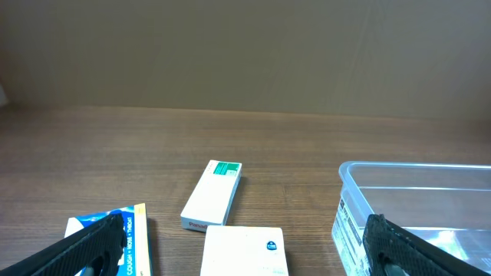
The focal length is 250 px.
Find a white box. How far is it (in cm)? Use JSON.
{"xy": [245, 249], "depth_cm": 24.0}
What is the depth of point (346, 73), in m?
0.580
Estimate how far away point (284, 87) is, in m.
0.595
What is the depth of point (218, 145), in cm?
47.6
